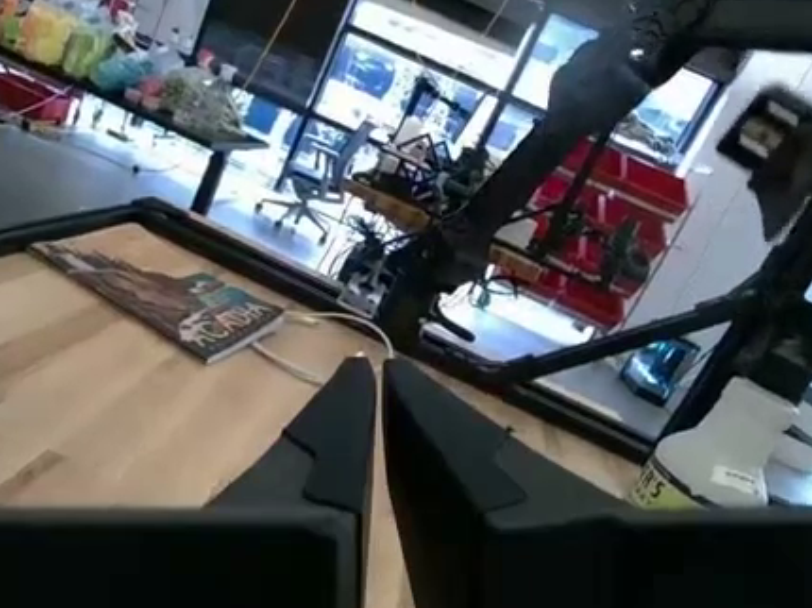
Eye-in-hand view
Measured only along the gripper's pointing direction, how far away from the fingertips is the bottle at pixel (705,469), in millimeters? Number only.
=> 233
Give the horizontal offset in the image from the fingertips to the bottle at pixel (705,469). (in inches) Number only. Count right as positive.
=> +9.2
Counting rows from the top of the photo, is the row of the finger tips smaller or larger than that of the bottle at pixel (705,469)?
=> smaller
